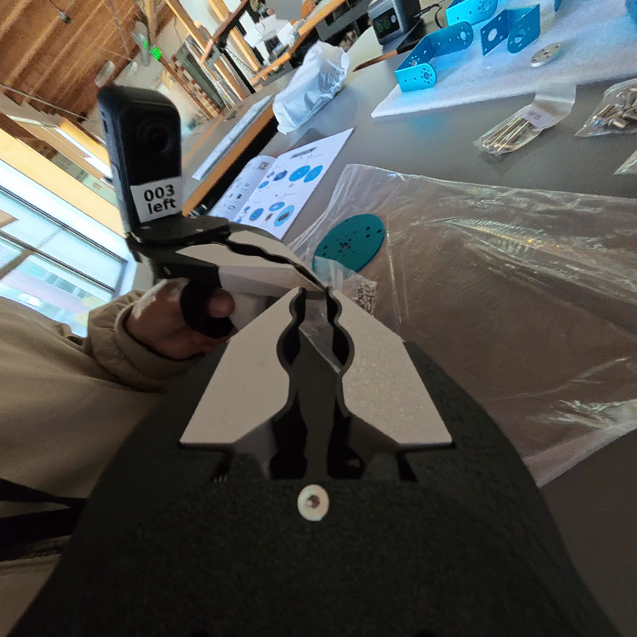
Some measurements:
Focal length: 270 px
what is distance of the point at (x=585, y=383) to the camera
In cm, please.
11.2 centimetres.
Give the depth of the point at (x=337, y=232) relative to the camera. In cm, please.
28.3 centimetres.
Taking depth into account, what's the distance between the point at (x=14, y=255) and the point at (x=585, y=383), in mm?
4100 millimetres.
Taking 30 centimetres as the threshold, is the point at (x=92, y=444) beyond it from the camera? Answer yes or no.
No.
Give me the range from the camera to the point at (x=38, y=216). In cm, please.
348.6 centimetres.
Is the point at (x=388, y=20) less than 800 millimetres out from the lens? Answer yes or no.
Yes.
